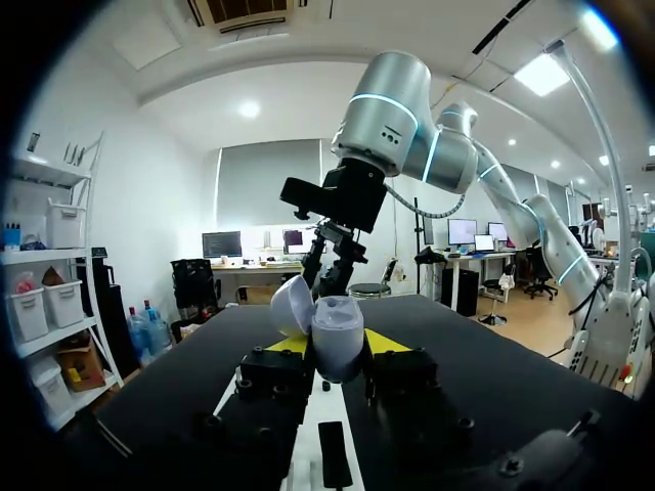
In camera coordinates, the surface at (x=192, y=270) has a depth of 175 cm.
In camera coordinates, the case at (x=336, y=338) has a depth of 9 cm.
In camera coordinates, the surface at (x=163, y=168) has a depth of 177 cm.
